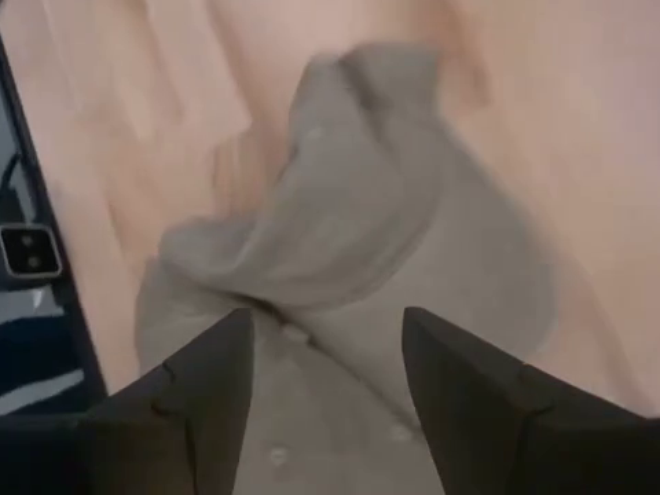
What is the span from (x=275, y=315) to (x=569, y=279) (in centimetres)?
15.9

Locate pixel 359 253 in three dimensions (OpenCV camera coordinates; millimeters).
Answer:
(14, 3, 222)

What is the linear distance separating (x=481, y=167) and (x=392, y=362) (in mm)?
119

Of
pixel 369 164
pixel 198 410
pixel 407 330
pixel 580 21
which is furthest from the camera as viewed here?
pixel 580 21

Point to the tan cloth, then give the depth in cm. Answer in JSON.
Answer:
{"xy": [370, 234], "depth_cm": 21.9}

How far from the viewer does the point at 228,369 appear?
2.89 inches

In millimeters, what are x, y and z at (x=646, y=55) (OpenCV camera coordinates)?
(158, -96, 237)

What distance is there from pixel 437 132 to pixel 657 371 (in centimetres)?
16.3

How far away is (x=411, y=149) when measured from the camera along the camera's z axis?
0.724 ft

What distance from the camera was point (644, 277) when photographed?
23.7cm

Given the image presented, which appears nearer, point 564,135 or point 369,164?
point 369,164

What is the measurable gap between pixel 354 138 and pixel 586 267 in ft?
0.464

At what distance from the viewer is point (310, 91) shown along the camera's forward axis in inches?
8.73

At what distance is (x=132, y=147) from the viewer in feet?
1.095

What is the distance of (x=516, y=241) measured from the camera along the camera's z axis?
0.237m

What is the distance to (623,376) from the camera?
240 millimetres

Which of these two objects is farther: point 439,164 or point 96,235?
point 96,235

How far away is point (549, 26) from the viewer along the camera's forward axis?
0.250 meters
